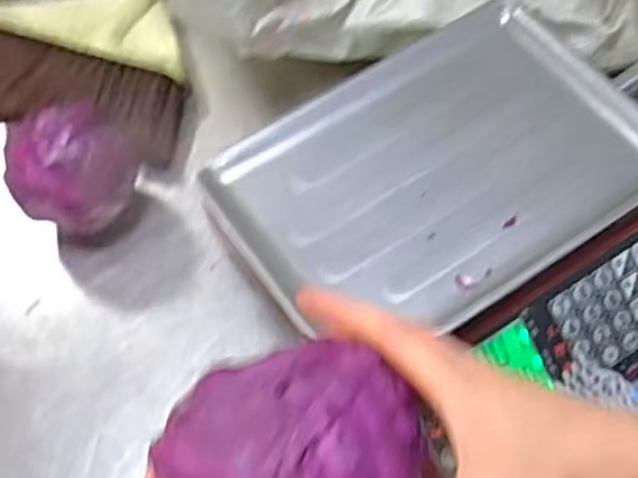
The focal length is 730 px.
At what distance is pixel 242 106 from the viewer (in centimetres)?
81.7

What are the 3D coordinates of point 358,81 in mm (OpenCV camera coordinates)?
(37, -132, 651)

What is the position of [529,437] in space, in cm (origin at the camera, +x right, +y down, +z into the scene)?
(8.6, 8.1, 28.3)

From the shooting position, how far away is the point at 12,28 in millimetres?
853

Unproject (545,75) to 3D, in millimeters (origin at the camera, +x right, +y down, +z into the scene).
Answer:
(192, -135, 618)

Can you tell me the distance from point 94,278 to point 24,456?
0.571ft

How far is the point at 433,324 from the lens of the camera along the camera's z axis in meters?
0.52

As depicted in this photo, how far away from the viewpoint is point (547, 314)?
0.56m

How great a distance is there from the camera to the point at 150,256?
0.72 m

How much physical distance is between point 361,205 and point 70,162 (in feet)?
0.85

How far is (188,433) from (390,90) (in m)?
0.41

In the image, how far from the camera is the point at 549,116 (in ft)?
1.97

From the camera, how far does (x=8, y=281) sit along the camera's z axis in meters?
0.72

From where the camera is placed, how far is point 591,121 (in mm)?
591

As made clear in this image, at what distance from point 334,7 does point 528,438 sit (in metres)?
0.55

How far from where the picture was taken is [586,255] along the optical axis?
55.4 cm

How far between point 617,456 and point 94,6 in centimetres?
76.5
